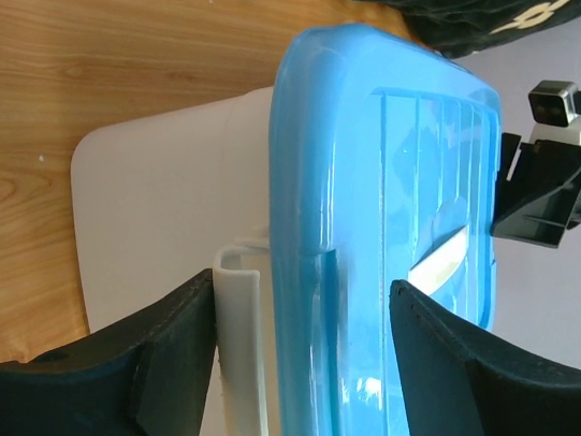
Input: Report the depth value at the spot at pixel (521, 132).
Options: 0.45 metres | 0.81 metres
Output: 0.81 metres
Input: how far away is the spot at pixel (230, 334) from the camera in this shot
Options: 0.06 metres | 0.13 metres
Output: 0.13 metres
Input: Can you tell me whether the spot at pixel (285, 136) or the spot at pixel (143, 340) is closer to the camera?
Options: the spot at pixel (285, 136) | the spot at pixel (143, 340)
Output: the spot at pixel (143, 340)
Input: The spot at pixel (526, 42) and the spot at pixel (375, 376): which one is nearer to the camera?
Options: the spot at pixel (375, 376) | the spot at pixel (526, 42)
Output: the spot at pixel (375, 376)
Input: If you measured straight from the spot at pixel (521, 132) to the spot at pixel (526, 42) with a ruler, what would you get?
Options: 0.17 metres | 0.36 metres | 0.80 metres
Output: 0.17 metres
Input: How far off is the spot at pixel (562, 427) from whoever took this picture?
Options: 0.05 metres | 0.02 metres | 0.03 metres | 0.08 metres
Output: 0.05 metres
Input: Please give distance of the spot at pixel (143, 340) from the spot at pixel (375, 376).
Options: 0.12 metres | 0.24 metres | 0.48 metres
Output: 0.12 metres
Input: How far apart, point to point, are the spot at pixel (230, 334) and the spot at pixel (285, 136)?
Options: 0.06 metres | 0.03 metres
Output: 0.06 metres
